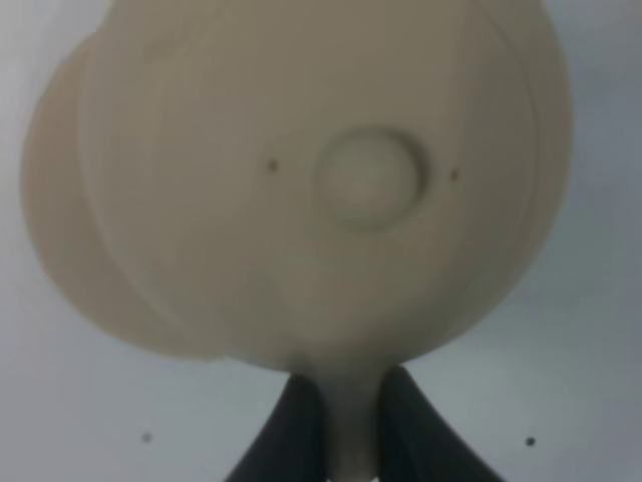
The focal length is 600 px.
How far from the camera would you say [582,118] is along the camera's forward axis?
0.218 meters

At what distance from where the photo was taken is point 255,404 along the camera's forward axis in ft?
0.735

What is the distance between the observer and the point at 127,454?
221 mm

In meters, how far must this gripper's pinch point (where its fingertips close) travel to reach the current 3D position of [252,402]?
0.112

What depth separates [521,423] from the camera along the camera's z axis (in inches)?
9.60

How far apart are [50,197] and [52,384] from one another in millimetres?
66

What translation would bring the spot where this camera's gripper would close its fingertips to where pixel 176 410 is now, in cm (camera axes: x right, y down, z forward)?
(-5.6, 2.9, 10.0)

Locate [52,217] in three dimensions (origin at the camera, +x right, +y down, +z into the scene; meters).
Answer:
(-0.084, -0.009, 0.192)

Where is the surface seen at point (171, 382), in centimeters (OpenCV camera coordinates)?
(-5.3, 4.9, 21.7)

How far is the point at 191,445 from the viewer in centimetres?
22.4

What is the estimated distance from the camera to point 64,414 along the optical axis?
213 mm

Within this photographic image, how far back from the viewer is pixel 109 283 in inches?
7.86

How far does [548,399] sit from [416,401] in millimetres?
165

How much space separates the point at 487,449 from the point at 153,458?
130 mm

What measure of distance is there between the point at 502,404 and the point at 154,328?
13.7 cm

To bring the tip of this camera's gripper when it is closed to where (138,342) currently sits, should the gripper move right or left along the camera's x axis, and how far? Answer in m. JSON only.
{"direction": "left", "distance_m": 0.067}

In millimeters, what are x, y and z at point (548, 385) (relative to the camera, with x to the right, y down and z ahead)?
(91, 55, 242)

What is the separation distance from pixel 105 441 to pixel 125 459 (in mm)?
10

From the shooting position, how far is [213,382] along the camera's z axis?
8.65 inches

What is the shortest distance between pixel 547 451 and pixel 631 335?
57 millimetres

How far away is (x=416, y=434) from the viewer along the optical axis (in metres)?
0.090

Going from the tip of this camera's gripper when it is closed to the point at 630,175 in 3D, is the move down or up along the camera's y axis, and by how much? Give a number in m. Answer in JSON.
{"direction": "up", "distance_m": 0.057}
